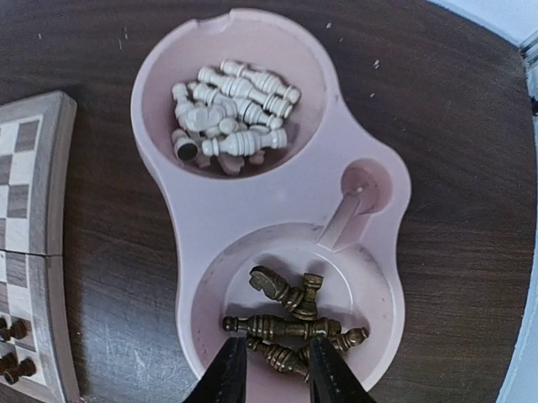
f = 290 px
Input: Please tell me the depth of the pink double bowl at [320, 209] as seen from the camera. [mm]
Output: around 161 millimetres
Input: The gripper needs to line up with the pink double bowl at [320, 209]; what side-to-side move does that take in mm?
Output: 25 millimetres to the right
